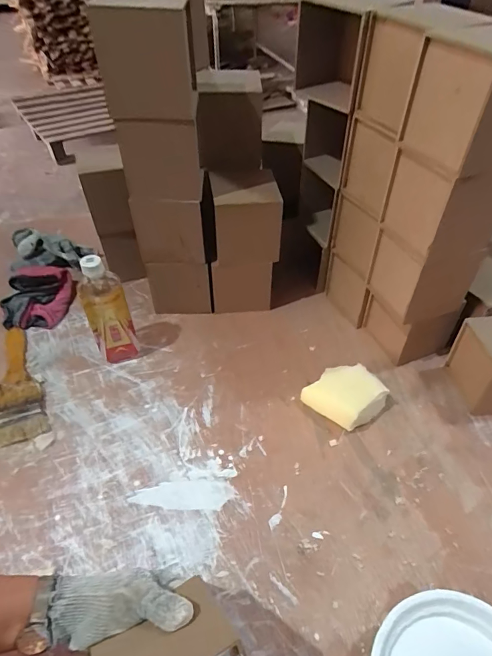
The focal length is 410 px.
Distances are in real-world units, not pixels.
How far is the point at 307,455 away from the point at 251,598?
202 mm

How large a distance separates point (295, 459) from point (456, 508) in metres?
0.226

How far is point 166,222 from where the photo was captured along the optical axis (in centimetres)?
68.9

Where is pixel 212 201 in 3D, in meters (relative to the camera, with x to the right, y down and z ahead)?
(-0.048, -0.186, 0.671)

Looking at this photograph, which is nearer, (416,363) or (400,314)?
(400,314)

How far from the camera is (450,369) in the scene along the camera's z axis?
70.5 centimetres

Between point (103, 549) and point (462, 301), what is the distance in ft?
2.052

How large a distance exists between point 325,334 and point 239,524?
0.390m

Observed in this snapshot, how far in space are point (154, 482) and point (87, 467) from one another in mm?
99

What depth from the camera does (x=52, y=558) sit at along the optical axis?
0.478 metres

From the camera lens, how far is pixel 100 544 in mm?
490

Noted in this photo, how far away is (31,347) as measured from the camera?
2.468 feet

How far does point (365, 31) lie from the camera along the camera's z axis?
56.1cm

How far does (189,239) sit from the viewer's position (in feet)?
2.329

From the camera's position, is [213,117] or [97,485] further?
[213,117]

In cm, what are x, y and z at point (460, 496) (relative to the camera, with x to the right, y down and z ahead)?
(29.6, 23.3, 52.9)

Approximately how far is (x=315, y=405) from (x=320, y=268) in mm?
308

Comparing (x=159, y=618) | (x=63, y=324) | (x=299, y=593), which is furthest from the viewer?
(x=63, y=324)

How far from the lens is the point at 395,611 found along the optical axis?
38.3cm

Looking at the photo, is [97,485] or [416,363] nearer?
[97,485]

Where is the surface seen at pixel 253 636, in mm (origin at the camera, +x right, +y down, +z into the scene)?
(8, 341, 413)

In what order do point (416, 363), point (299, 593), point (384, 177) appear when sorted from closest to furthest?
point (299, 593) < point (384, 177) < point (416, 363)

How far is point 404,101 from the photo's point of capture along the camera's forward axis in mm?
533
